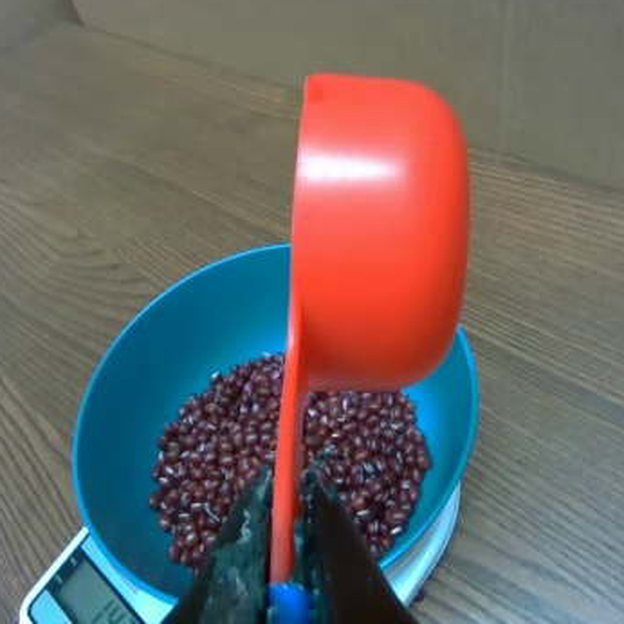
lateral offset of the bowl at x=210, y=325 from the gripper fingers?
left: 5.0 centimetres
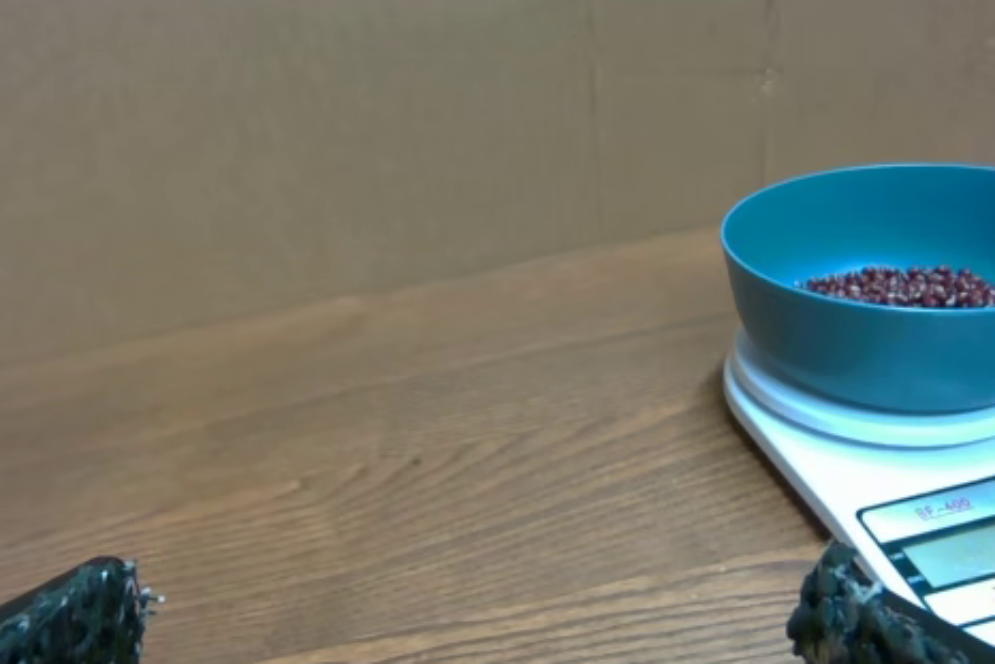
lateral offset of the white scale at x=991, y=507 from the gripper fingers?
right: 20.6 centimetres
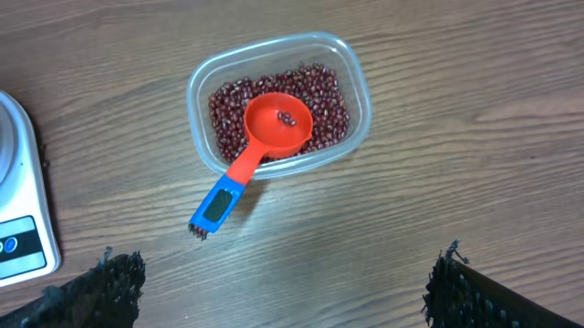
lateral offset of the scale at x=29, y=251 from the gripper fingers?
left: 26.2 centimetres
